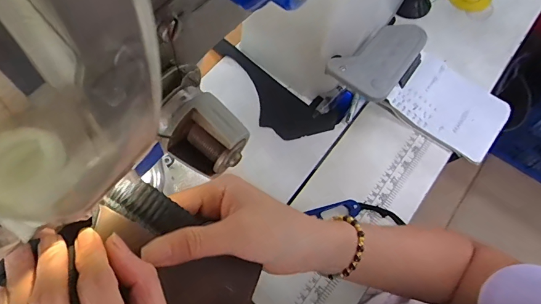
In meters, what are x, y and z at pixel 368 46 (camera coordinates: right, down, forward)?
(0.107, -0.115, 0.411)

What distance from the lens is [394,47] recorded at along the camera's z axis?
41.1 cm

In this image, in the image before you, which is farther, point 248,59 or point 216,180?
point 248,59

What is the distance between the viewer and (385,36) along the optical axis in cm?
41.7

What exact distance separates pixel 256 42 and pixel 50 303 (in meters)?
0.379

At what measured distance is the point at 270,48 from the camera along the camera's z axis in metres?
0.467

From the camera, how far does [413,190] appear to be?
442 mm

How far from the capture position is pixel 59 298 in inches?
6.50

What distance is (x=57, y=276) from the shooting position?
0.573 feet

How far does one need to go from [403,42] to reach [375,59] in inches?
1.66

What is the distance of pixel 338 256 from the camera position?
282mm

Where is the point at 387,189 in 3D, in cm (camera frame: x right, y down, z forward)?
(13.8, 4.4, 44.1)

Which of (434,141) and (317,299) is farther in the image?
(434,141)

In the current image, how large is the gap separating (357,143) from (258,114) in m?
0.129

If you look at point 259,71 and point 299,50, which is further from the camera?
point 259,71

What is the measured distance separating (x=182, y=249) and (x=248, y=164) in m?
0.233

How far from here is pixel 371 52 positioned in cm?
40.7

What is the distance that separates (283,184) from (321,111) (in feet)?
0.348

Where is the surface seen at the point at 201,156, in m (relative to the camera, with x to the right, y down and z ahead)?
(-0.020, 0.001, 0.109)

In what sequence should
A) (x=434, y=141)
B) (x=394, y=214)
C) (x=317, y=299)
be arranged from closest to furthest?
(x=317, y=299), (x=394, y=214), (x=434, y=141)

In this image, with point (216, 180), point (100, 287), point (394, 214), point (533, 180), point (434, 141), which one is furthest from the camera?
point (533, 180)

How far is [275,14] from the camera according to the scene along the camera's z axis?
41.8cm

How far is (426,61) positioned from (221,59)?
0.908 feet
